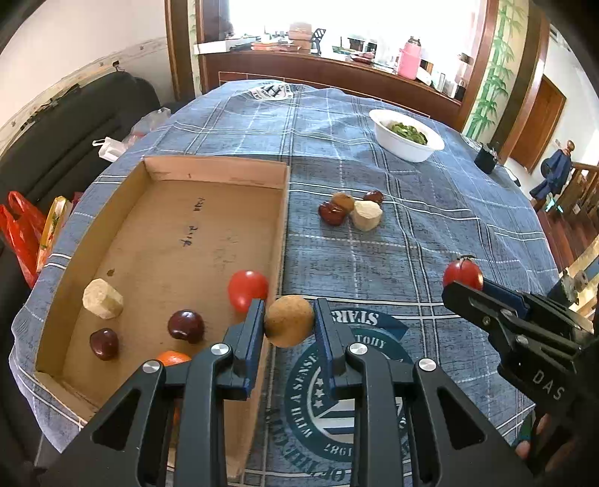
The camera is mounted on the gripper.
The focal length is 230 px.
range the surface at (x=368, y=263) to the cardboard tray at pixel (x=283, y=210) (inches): 4
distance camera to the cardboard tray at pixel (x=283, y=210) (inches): 9
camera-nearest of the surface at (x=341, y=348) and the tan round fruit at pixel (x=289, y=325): surface at (x=341, y=348)
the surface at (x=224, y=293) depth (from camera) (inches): 8
